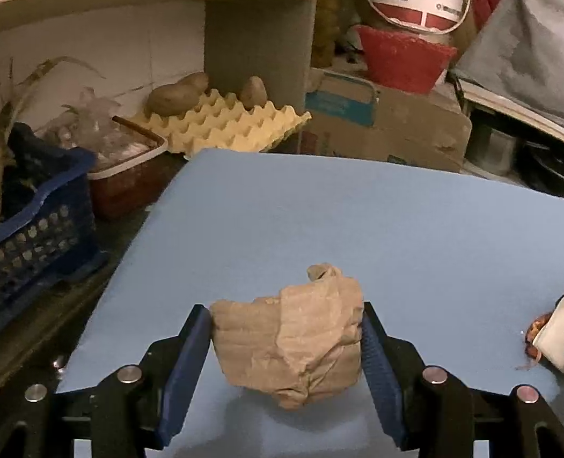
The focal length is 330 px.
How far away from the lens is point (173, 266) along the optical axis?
0.791 feet

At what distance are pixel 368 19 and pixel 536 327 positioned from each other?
2.936 ft

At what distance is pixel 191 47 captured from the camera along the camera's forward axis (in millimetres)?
667

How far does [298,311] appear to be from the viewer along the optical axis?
0.107 meters

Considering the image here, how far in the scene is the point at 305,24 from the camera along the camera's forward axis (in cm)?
58.0

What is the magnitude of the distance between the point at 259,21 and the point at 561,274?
0.700 m

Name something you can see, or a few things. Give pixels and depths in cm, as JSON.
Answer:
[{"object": "yellow egg tray", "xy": [227, 125], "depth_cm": 58.5}, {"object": "blue table", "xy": [388, 232], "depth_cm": 28.5}, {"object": "crumpled brown paper ball", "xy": [289, 345], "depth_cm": 10.2}]

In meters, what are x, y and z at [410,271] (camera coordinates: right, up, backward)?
(0.102, -0.034, -0.248)

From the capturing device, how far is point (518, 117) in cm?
57.2

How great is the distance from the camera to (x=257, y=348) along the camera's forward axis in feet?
0.356

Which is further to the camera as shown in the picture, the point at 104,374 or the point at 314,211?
the point at 314,211

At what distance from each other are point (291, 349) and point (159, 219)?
22.1 cm

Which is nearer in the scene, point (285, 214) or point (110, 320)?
point (110, 320)

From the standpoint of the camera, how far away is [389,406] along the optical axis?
71mm

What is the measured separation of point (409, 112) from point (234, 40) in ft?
1.370

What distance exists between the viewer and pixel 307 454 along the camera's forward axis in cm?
14.0

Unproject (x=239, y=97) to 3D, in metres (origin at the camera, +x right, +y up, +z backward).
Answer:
(-0.100, 0.308, -0.730)

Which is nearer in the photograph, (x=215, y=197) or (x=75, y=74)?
(x=215, y=197)
